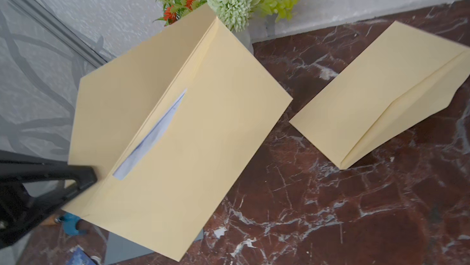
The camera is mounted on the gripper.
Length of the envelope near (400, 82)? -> That's around 222 mm.
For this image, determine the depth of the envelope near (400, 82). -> About 299 mm from the camera.
